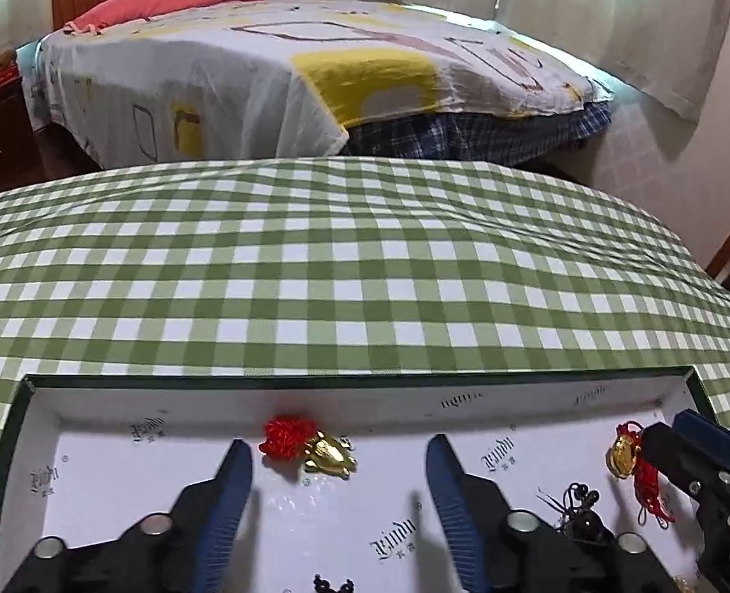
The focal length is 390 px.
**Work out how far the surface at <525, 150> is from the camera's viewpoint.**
85.2 centimeters

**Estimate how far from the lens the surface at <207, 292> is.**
19.8 centimeters

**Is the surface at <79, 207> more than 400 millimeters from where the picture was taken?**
No

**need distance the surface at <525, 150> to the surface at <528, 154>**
4.8 centimeters

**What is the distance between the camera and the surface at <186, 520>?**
7.0 centimeters

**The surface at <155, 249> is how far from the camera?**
21.9 centimeters

